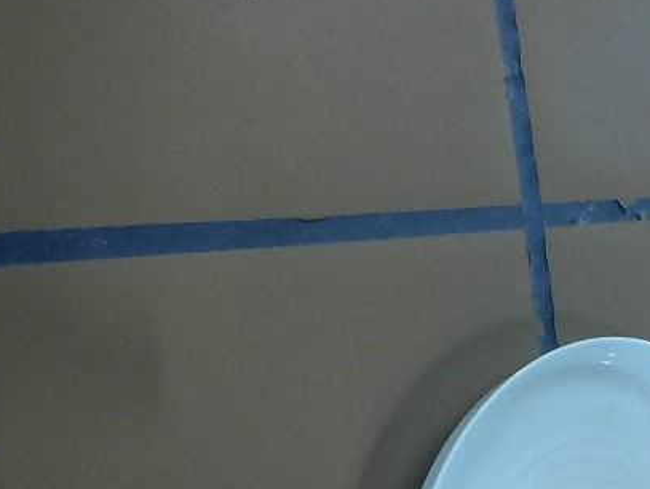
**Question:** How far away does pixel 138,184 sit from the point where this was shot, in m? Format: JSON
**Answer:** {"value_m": 0.234}

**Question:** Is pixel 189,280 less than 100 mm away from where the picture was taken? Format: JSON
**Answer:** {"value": false}

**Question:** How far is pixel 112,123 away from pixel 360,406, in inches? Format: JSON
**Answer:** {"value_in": 4.9}

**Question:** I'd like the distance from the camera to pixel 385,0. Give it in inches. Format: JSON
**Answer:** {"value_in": 10.9}

